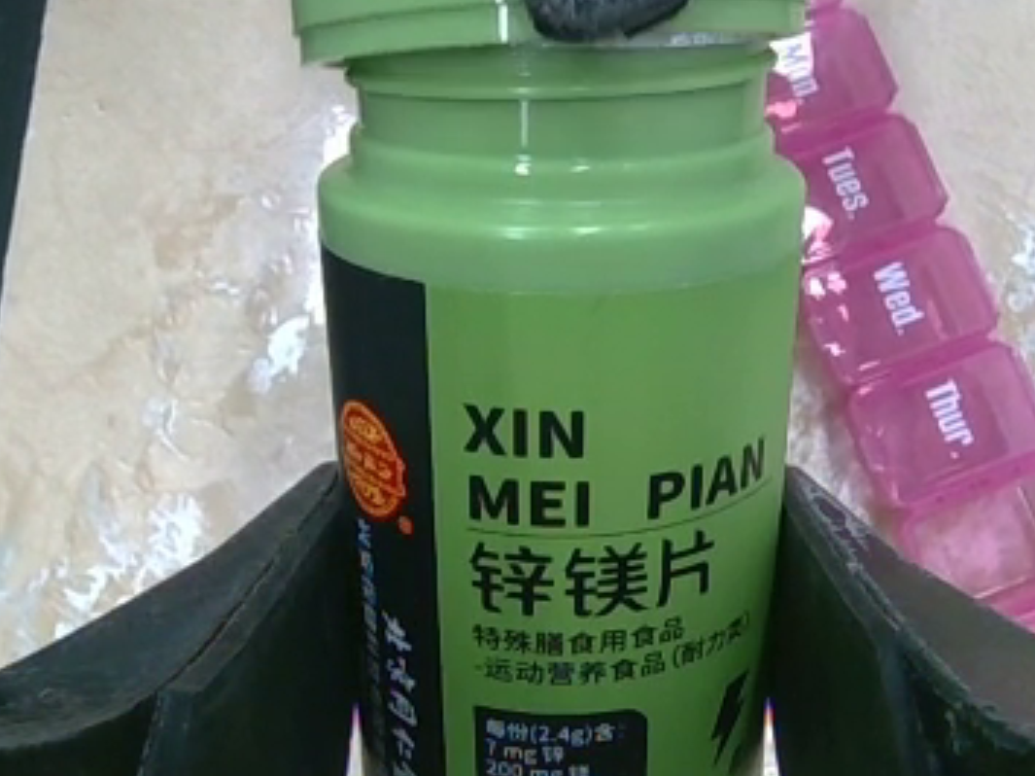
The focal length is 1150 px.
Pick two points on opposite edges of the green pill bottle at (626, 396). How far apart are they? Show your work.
Physical size ≈ 4.5 cm
Endpoints: (336, 409), (787, 389)
Apparent size = √((787 - 336)² + (409 - 389)²) = 451 px
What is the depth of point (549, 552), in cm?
10.6
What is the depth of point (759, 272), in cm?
10.4
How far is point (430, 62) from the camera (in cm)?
9.5
